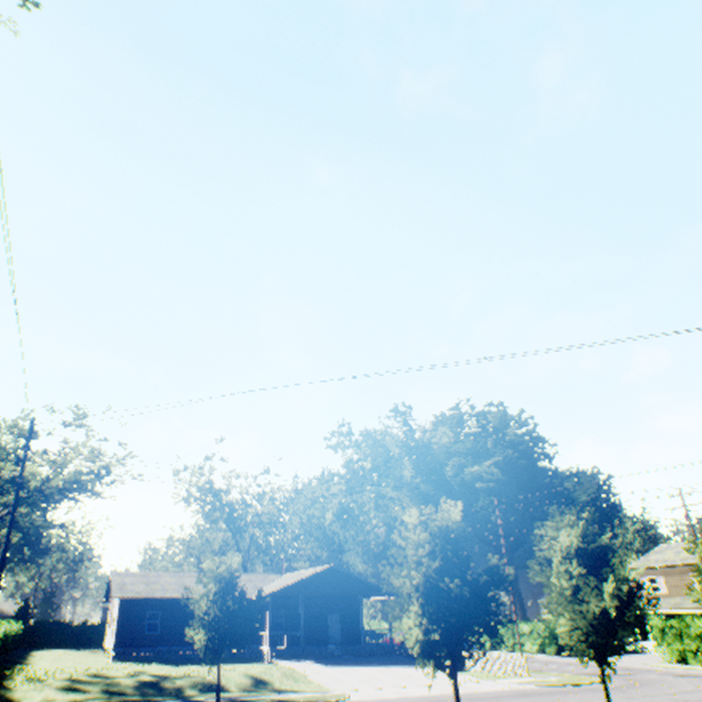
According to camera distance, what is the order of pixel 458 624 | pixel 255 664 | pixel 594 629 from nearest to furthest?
1. pixel 458 624
2. pixel 594 629
3. pixel 255 664

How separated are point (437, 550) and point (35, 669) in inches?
1105

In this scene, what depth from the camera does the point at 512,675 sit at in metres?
32.1

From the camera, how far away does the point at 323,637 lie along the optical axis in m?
40.8

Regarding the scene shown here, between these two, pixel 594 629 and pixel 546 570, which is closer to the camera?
pixel 594 629

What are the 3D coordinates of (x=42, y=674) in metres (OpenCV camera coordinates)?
(-17.43, 18.30, 25.73)

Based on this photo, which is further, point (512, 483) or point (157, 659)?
point (512, 483)

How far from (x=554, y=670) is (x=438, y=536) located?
27.8m

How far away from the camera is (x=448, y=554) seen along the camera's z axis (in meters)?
15.5

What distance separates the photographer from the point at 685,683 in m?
29.1

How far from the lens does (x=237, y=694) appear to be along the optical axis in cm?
2398

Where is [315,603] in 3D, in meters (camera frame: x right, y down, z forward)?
(-3.16, 21.65, 41.77)

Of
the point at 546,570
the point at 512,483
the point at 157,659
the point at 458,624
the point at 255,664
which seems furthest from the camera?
the point at 512,483

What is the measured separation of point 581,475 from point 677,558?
70.0 ft

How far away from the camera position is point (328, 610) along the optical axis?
42.0 metres

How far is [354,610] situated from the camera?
141 ft

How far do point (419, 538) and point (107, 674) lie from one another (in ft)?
74.8

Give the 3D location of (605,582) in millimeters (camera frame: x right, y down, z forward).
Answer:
(8627, 8122, 18151)

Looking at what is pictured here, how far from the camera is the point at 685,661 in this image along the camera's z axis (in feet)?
131

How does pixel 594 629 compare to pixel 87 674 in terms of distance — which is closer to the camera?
pixel 594 629

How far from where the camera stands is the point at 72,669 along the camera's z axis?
27.9 m

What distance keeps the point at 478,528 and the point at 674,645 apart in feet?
128

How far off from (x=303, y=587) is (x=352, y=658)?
5.90 metres
